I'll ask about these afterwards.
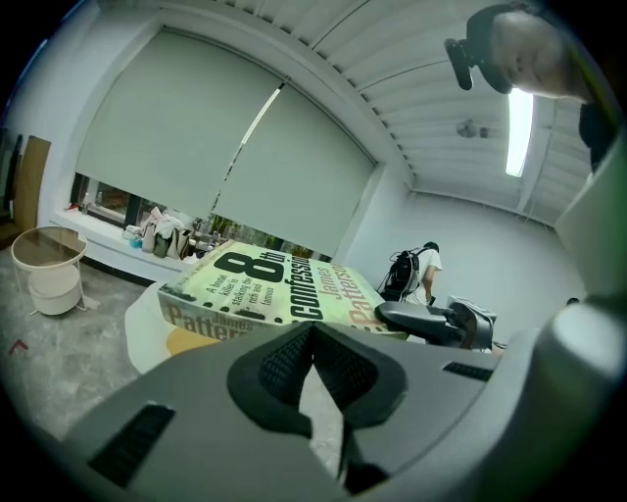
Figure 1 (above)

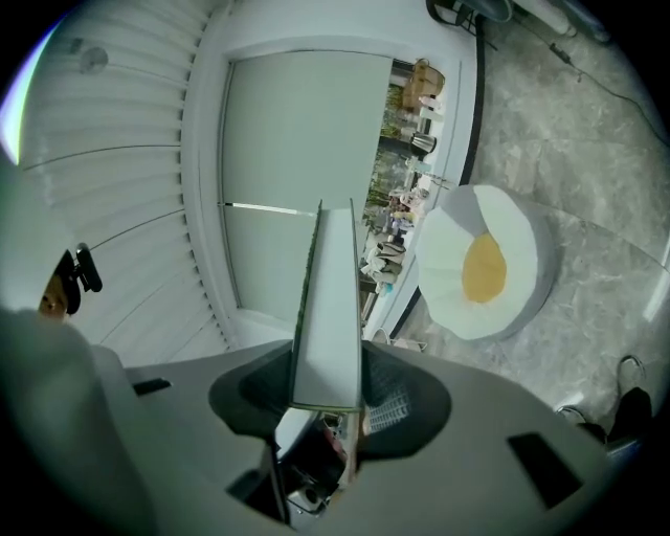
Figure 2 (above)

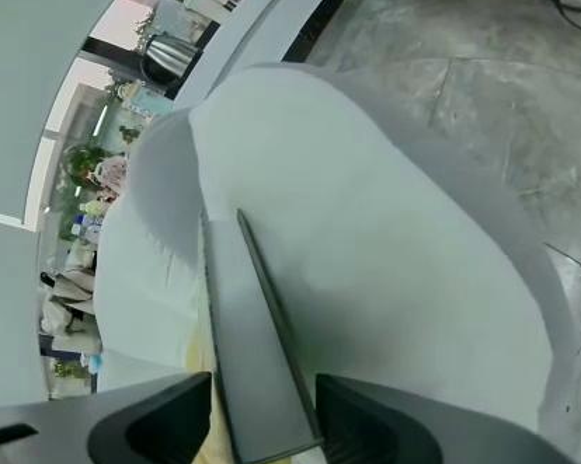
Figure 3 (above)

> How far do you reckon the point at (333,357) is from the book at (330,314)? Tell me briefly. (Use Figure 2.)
About 2.8 centimeters apart.
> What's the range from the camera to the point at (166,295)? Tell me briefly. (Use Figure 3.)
38.6 centimeters or so.
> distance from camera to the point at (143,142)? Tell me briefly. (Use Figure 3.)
28.4 centimeters.
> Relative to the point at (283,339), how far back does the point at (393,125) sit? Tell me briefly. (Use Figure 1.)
86.9 centimeters farther.
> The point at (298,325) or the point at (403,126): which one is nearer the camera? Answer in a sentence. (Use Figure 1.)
The nearer one is the point at (298,325).
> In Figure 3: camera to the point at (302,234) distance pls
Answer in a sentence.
It's about 13.0 centimeters away.
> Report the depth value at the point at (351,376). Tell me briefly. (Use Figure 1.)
Somewhere near 6.3 centimeters.
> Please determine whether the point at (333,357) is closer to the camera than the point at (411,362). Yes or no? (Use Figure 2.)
no
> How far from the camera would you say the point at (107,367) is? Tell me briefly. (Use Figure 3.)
37.5 centimeters, roughly.
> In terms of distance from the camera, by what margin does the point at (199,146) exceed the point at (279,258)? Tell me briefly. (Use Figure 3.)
Approximately 8.7 centimeters.
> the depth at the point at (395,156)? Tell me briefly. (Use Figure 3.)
Estimated at 10.2 centimeters.
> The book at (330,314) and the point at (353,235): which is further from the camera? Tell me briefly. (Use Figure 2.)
The point at (353,235), by depth.
